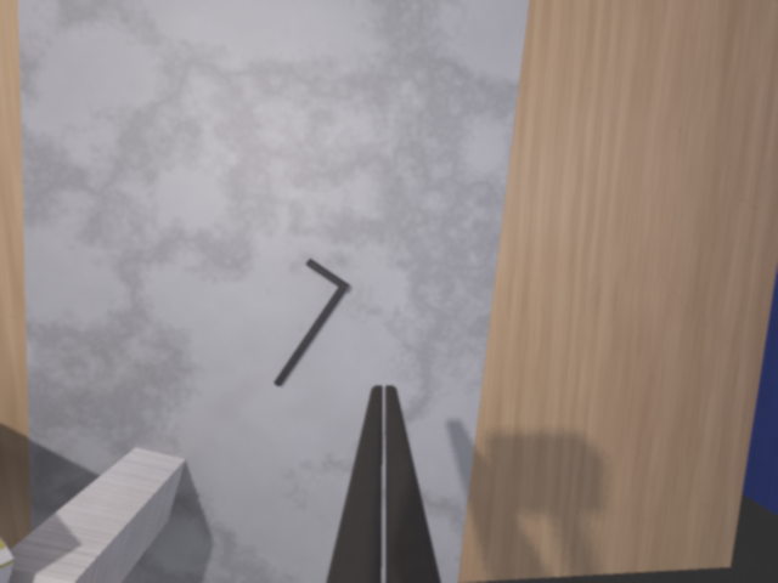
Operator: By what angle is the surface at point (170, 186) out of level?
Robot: approx. 0 deg
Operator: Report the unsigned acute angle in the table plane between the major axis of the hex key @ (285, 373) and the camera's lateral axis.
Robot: approx. 55 deg
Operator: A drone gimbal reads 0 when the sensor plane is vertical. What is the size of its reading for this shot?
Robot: approx. 83 deg
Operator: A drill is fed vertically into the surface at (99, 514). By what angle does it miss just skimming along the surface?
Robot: approx. 0 deg
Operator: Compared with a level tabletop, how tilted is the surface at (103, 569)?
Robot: approx. 90 deg
